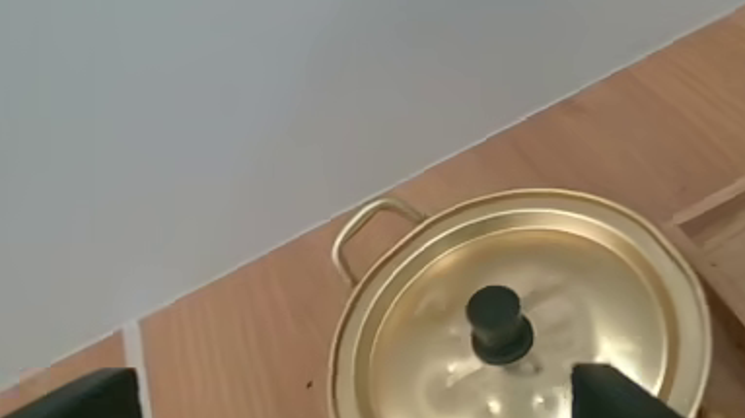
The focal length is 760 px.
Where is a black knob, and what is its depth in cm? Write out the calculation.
Pixel: (498, 321)
Endpoints: (492, 287), (507, 363)
Size in pixels = sqrt((507 - 492)**2 + (363 - 287)**2) = 77 px
Real size ~ 3.3 cm
Depth = focal length * real size / size in pixels = 760 * 3.3 / 77 = 32.6 cm
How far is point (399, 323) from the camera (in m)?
0.361
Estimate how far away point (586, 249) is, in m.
0.354
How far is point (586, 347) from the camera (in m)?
0.317
